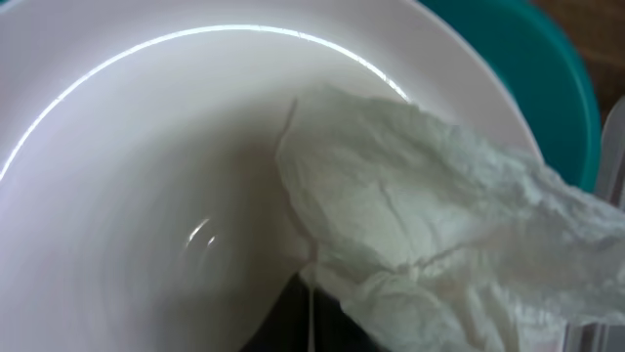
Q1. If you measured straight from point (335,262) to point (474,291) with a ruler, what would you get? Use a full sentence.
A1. Going straight from point (335,262) to point (474,291) covers 5.3 centimeters.

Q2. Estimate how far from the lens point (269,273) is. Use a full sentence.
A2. Seen from the camera, point (269,273) lies at a depth of 10.9 centimeters.

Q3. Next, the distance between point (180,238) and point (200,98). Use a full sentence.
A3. The distance of point (180,238) from point (200,98) is about 4.6 centimeters.

